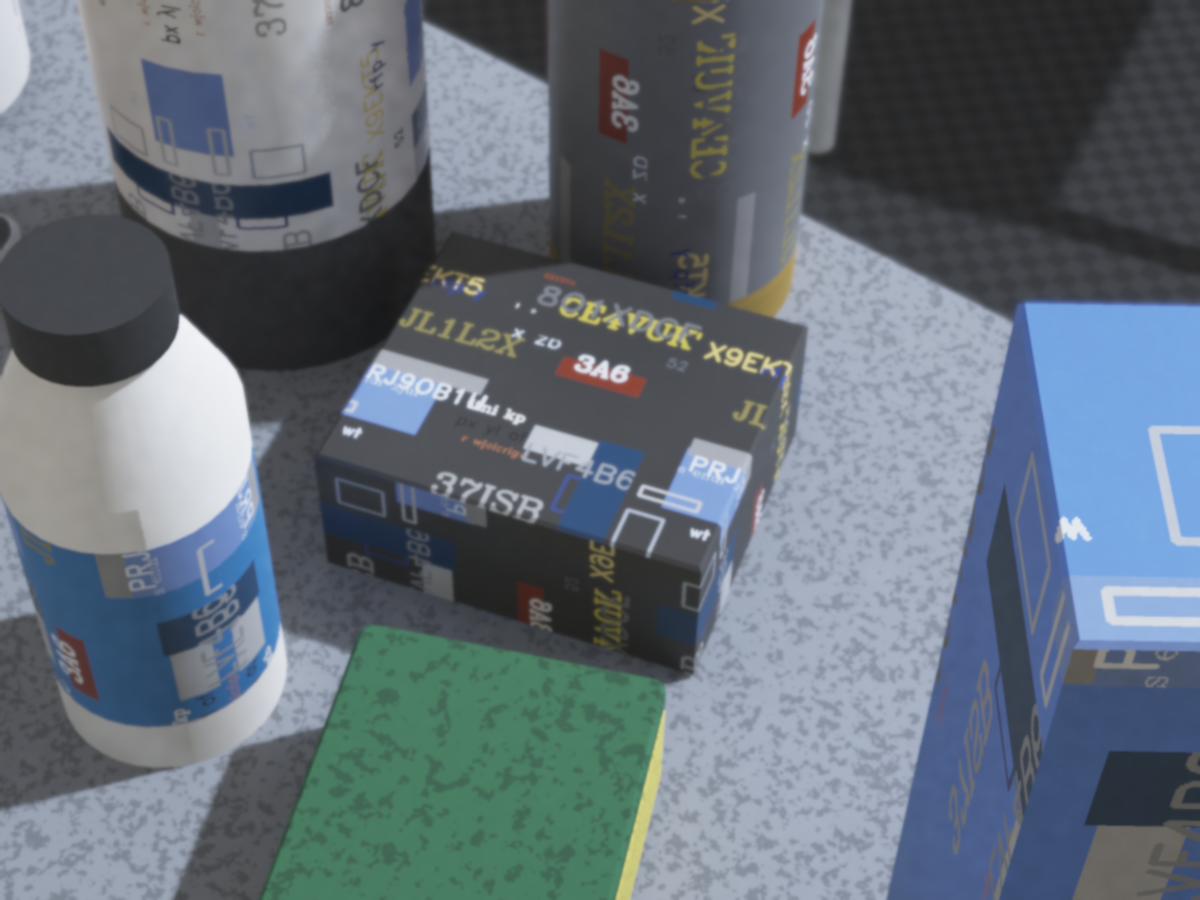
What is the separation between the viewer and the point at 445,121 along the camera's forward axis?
0.59m

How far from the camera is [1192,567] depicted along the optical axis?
269 mm

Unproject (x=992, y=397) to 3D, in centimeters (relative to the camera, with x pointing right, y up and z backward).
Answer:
(9.4, 1.3, -52.7)

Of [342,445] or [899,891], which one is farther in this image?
[342,445]

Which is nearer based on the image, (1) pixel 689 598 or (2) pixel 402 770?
(2) pixel 402 770

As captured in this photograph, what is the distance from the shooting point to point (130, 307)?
375mm

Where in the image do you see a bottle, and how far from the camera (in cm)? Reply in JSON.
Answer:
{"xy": [134, 499], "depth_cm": 39.2}

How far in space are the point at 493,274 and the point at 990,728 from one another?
217 mm

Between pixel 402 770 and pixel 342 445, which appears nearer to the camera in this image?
pixel 402 770

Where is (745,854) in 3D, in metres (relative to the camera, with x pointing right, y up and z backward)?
(0.029, -0.082, -0.443)

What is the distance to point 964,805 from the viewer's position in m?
0.34

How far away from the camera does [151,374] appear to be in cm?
38.6

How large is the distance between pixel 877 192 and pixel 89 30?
1254 mm

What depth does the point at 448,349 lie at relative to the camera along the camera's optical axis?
0.48 metres

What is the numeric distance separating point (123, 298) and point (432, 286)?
12.8cm

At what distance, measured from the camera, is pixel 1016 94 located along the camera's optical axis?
1761mm

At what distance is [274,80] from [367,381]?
67 mm

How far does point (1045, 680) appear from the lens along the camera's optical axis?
27.7 cm
